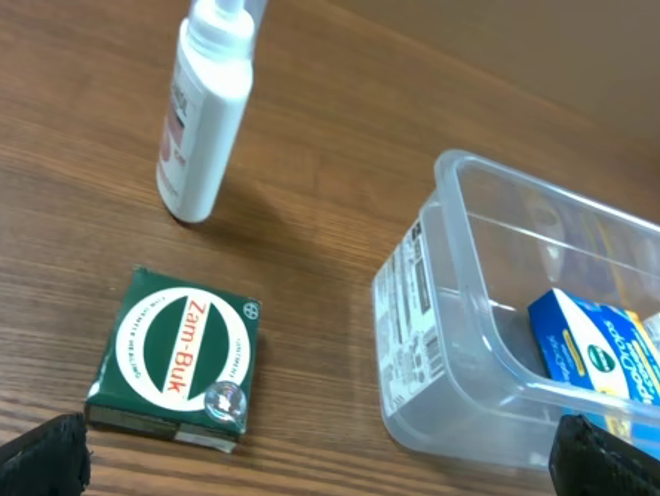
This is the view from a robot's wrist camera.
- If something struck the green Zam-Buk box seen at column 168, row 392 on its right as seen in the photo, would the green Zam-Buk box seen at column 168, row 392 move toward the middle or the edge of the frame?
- The edge.
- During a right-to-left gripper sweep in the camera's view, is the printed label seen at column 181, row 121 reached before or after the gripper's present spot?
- After.
